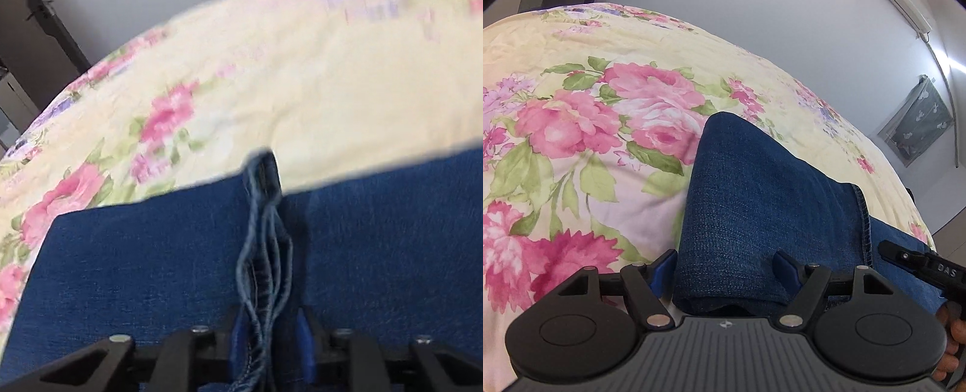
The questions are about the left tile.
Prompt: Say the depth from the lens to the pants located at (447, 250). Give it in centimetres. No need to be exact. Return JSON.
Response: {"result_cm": 15}

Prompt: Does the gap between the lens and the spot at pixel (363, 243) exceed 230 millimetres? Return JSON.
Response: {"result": false}

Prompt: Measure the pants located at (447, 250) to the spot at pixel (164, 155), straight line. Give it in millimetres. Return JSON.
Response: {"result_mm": 278}

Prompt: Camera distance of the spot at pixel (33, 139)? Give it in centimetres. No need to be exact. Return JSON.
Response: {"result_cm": 76}

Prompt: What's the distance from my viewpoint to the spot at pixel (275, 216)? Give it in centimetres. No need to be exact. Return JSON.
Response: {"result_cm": 19}

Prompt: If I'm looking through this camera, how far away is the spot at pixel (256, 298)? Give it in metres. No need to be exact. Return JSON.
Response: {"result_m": 0.16}

